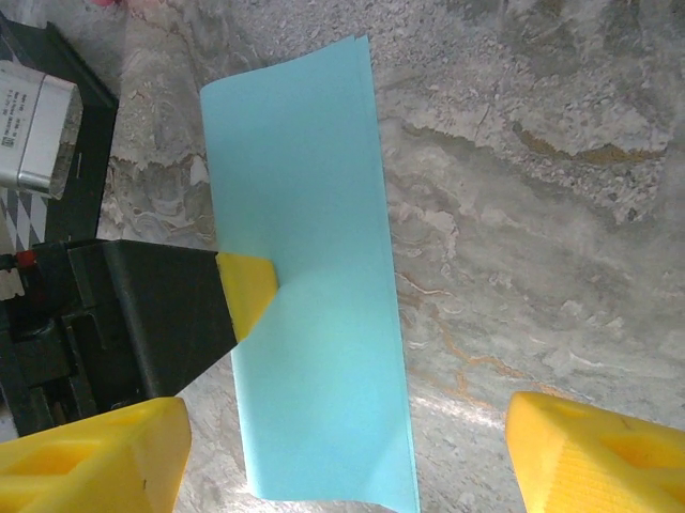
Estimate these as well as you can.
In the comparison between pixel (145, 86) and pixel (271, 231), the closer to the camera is pixel (271, 231).
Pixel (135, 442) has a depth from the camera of 7 centimeters.
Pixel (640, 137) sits 11 centimeters from the camera.
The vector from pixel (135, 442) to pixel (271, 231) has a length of 15 centimeters.
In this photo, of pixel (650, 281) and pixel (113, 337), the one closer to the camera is pixel (650, 281).
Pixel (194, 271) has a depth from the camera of 15 centimeters.
